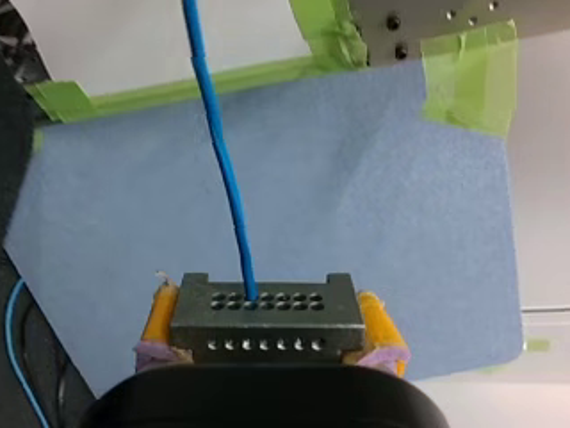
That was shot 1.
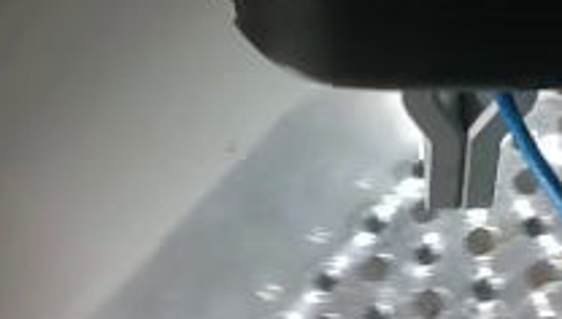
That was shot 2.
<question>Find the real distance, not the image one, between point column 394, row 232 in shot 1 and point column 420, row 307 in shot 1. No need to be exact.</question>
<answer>about 0.12 metres</answer>
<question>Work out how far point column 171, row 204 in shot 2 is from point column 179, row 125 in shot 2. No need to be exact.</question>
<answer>about 0.19 metres</answer>
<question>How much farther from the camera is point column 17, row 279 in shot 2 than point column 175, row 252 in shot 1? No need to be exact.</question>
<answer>0.76 metres</answer>
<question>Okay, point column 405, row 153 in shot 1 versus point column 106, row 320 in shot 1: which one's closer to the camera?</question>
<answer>point column 405, row 153 in shot 1</answer>
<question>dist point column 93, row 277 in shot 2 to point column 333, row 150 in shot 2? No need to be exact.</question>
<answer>about 1.19 metres</answer>
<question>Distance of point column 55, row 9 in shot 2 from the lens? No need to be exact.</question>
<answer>about 2.10 metres</answer>
